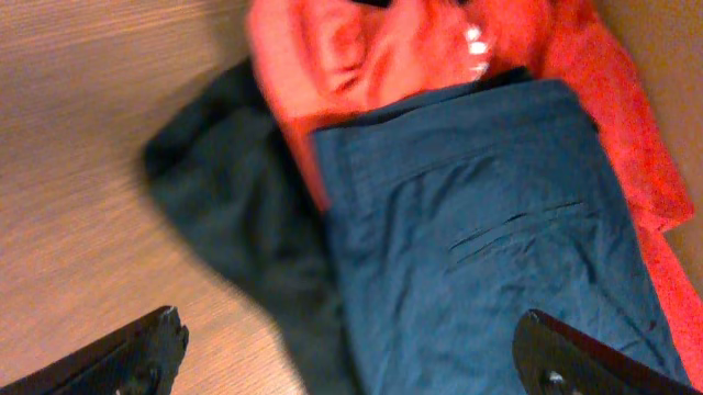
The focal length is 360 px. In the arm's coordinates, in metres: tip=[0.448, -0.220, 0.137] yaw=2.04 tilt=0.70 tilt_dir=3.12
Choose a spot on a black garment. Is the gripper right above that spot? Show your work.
Black garment: pixel (225, 182)
Where the gripper would land: (271, 289)
Error right in the picture ≈ -0.030 m
Error up in the picture ≈ 0.060 m
Picture right, in the arm's axes = (cos(yaw), sin(yaw)) = (cos(2.04), sin(2.04)) = (-0.452, 0.892)
Picture up, in the arm's axes = (-sin(yaw), cos(yaw)) = (-0.892, -0.452)
Move = error right × picture right + error up × picture up = -0.030 × (-0.452, 0.892) + 0.060 × (-0.892, -0.452) = (-0.040, -0.054) m
Goal = tip + move = (0.448, -0.220) + (-0.040, -0.054) = (0.408, -0.274) m
Length of the move = √((-0.040)² + (-0.054)²) = 0.067 m
Lined up (within 0.02 m)? 0.067 ≥ 0.02, so no
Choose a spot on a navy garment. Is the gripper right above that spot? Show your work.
Navy garment: pixel (481, 232)
Where the gripper would land: (271, 289)
Error right in the picture ≈ 0.140 m
Error up in the picture ≈ 0.037 m
Picture right, in the arm's axes = (cos(yaw), sin(yaw)) = (cos(2.04), sin(2.04)) = (-0.452, 0.892)
Picture up, in the arm's axes = (-sin(yaw), cos(yaw)) = (-0.892, -0.452)
Move = error right × picture right + error up × picture up = 0.140 × (-0.452, 0.892) + 0.037 × (-0.892, -0.452) = (-0.096, 0.108) m
Goal = tip + move = (0.448, -0.220) + (-0.096, 0.108) = (0.352, -0.112) m
Length of the move = √((-0.096)² + 0.108²) = 0.144 m
Lined up (within 0.02 m)? 0.144 ≥ 0.02, so no
